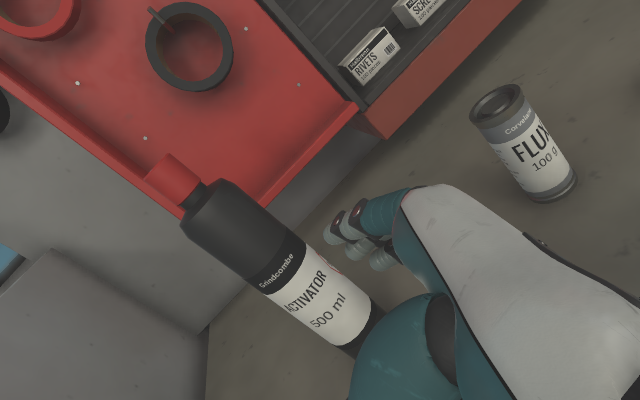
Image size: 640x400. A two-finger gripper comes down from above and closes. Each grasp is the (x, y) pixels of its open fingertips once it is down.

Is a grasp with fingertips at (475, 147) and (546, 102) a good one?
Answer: Yes

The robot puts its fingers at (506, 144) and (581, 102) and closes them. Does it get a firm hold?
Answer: No

